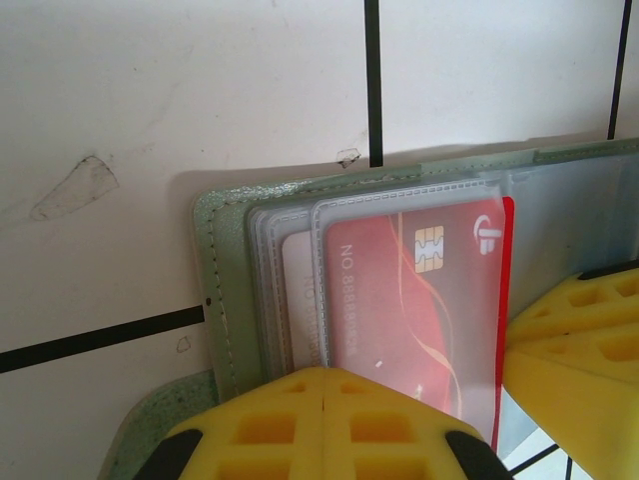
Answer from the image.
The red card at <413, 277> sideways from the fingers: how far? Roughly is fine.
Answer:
1 in right
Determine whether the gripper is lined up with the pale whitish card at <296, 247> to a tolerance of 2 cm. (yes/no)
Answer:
No
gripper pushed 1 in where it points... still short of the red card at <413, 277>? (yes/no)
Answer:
No
